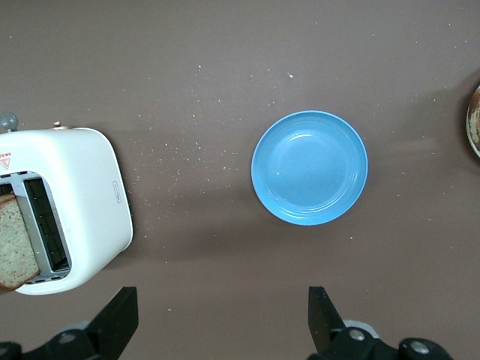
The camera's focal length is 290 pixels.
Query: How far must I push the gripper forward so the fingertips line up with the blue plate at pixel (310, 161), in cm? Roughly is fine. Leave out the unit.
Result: 35
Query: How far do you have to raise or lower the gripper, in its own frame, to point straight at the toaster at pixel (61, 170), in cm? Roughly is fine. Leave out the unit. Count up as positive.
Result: 6
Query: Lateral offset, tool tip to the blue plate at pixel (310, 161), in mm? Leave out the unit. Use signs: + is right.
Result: 130
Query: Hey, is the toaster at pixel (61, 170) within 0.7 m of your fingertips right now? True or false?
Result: true
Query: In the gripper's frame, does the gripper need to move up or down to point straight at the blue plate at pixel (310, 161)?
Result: up
